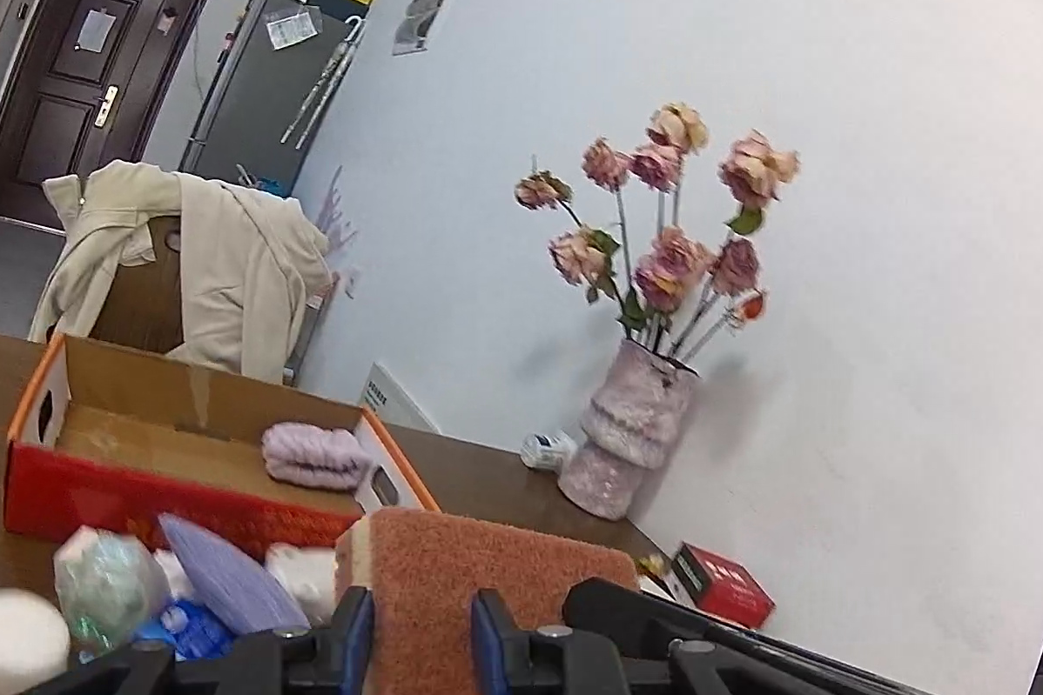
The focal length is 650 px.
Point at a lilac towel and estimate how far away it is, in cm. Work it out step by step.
Pixel: (299, 454)
Edges: (262, 448), (370, 465)
Size in pixels = sqrt((370 - 262)^2 + (465 - 448)^2) = 109 px
Actual size: about 10.5 cm
Depth = focal length * actual size / size in pixels = 650 * 10.5 / 109 = 62.6 cm
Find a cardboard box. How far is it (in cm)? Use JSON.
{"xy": [116, 434], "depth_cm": 54.3}
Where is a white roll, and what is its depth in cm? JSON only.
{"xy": [15, 631], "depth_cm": 26.8}
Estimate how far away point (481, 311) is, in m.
1.385
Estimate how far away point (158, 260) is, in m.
1.116
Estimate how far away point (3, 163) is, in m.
3.522
